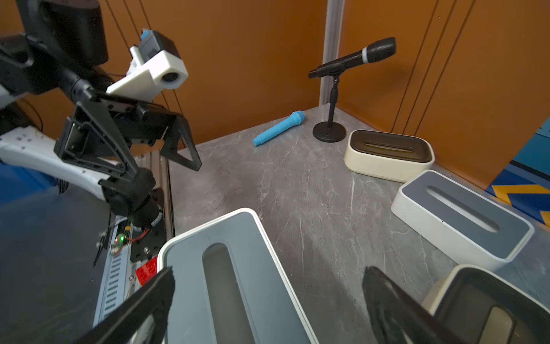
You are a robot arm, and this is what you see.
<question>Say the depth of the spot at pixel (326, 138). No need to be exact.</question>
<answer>It's about 68 cm away.</answer>
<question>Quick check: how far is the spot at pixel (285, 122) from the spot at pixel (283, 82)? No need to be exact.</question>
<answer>Straight line: 18 cm.</answer>
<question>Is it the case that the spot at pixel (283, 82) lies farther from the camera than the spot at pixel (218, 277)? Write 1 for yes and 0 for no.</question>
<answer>1</answer>
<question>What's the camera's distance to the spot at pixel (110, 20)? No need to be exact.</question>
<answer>It's roughly 50 cm from the lens.</answer>
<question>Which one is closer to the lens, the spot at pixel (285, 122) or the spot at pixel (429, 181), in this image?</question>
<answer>Going with the spot at pixel (429, 181).</answer>
